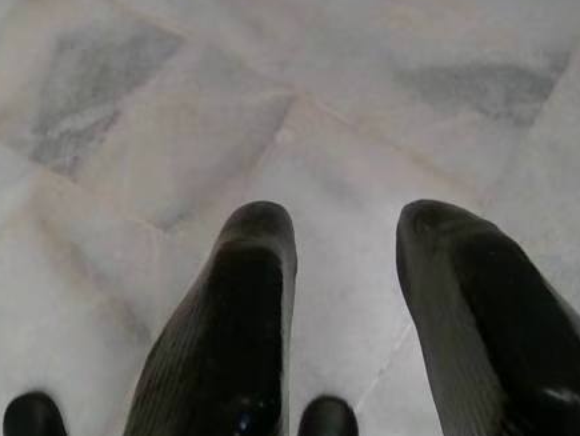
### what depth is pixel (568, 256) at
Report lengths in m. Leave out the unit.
0.658

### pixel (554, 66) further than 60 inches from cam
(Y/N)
N

